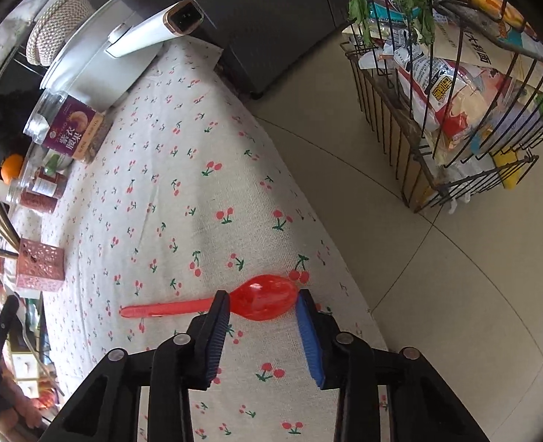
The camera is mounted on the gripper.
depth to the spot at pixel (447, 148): 17.2 cm
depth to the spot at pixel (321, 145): 49.5 cm
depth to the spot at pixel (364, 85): 30.8 cm
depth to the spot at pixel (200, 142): 18.9 cm
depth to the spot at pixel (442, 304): 33.2 cm
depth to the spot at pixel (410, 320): 34.9 cm
